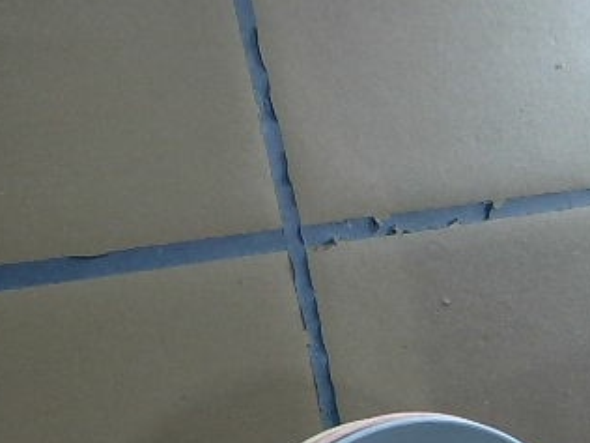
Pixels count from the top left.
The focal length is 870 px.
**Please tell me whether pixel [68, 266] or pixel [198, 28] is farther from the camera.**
pixel [198, 28]

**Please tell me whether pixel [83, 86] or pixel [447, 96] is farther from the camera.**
pixel [447, 96]

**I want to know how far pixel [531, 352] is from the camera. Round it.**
about 46 cm

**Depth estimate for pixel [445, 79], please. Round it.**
about 46 cm

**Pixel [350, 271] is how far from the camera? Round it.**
about 40 cm

